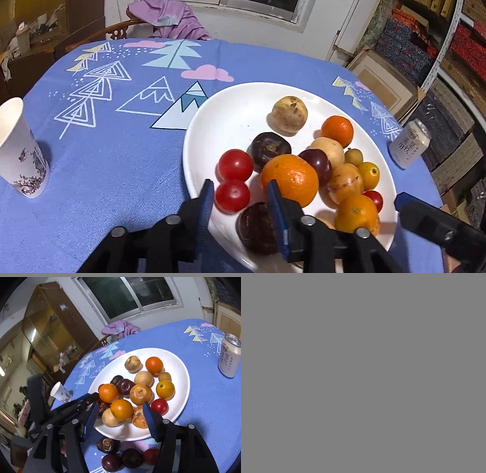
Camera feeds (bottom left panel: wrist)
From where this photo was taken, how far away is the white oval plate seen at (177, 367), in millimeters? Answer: 178 millimeters
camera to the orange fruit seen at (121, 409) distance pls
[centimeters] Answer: 14.7 centimeters
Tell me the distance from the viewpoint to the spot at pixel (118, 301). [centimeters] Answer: 97.8 centimeters
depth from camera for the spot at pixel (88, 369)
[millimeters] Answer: 455 millimeters
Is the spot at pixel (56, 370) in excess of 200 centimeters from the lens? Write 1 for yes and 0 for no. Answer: 0
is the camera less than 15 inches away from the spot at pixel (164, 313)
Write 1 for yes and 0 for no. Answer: 0
